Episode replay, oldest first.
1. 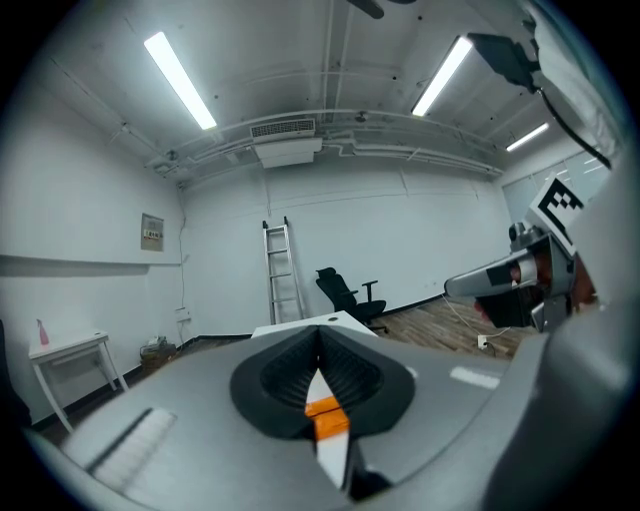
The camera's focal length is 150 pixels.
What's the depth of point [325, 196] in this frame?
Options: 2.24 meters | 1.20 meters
2.24 meters
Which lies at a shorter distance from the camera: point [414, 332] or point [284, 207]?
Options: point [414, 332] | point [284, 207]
point [414, 332]
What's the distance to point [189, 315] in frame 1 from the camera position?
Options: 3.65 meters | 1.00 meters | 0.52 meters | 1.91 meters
1.91 meters
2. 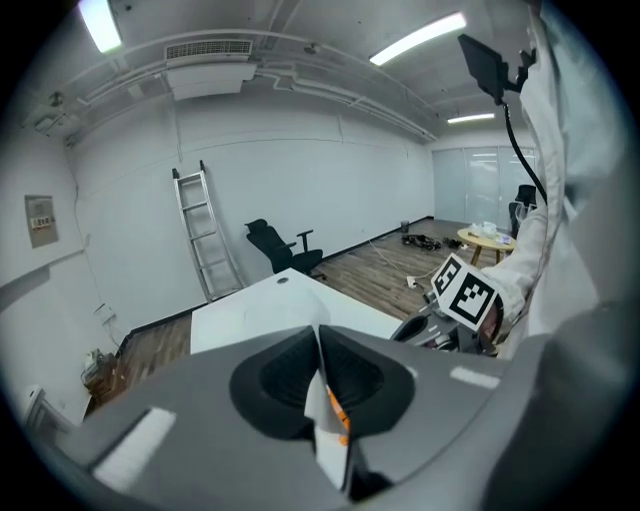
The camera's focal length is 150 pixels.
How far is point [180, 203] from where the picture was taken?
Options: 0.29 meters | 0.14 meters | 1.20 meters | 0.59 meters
1.20 meters
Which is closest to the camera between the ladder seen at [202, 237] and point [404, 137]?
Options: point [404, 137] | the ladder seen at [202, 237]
the ladder seen at [202, 237]
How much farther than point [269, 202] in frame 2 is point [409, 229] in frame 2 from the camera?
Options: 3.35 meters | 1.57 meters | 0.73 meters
1.57 meters
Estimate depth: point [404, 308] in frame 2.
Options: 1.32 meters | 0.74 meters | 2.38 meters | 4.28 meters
1.32 meters
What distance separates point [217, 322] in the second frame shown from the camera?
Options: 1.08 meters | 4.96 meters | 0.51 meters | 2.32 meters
0.51 meters
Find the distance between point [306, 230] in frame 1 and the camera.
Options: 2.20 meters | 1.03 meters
2.20 meters
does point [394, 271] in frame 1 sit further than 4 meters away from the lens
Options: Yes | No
No
